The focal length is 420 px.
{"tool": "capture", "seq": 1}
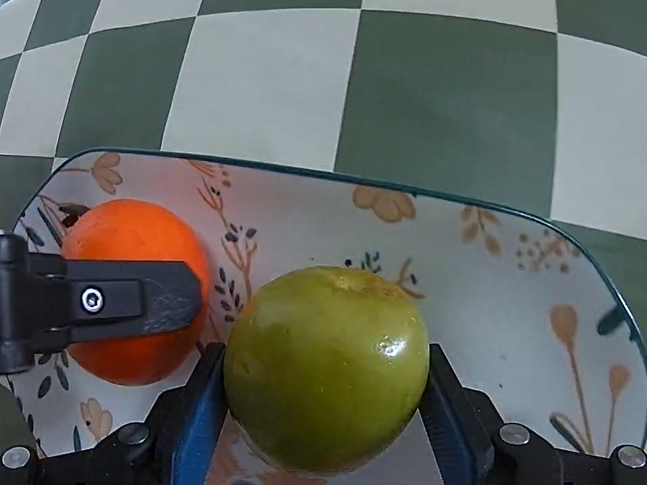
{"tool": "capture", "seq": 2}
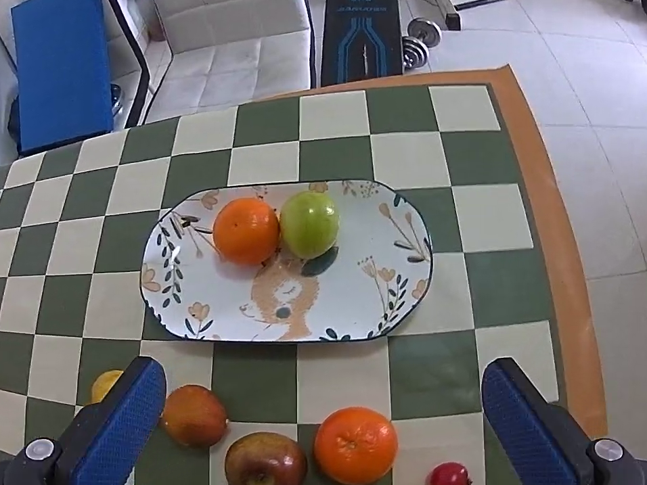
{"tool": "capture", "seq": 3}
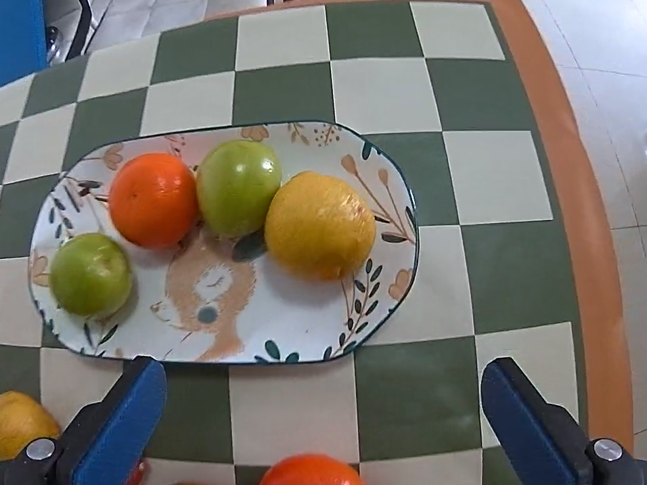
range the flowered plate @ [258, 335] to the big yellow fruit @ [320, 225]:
3.1 inches
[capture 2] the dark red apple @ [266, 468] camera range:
10.3 inches
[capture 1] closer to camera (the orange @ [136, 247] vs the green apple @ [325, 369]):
The green apple
